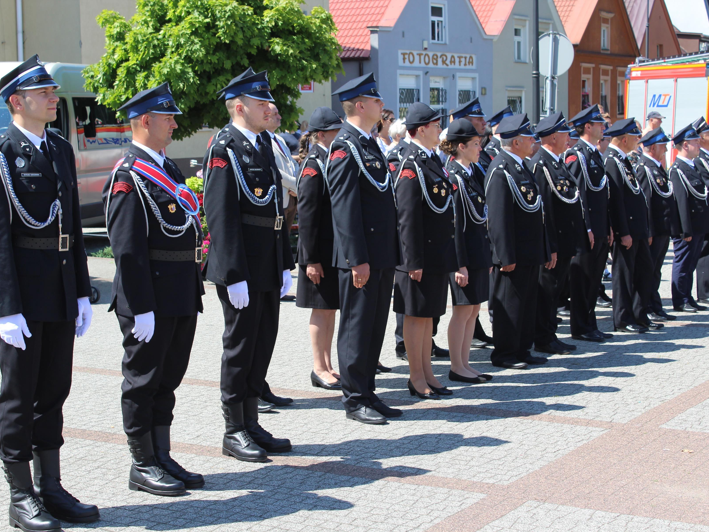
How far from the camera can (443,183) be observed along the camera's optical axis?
642cm

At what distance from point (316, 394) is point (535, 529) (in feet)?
9.10

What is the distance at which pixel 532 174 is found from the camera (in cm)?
755

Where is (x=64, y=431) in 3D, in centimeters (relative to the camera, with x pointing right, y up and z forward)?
(-178, -102, 566)

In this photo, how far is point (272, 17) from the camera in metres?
15.1

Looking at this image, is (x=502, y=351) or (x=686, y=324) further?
(x=686, y=324)

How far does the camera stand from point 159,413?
4633 mm

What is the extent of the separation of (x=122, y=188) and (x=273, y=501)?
1.69 m

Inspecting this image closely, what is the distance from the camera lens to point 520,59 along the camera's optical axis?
123ft

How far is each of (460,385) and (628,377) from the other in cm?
131

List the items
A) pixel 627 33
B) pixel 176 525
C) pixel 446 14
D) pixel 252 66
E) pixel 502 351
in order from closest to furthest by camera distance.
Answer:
pixel 176 525
pixel 502 351
pixel 252 66
pixel 446 14
pixel 627 33

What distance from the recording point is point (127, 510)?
4.37m

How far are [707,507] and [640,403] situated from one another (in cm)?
192

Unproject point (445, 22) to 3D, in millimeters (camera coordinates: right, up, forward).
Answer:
(3309, 8879, 33576)

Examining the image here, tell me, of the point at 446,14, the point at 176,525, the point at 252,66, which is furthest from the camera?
the point at 446,14

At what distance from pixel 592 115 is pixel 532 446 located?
434 cm

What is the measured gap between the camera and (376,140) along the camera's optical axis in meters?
6.13

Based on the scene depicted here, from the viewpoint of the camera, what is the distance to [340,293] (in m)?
5.96

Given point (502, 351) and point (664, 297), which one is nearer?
point (502, 351)

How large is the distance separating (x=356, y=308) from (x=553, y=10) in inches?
1410

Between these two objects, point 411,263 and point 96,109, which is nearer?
point 411,263

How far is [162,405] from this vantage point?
4.63m

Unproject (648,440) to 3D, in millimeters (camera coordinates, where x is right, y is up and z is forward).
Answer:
(1720, -1020, 5394)
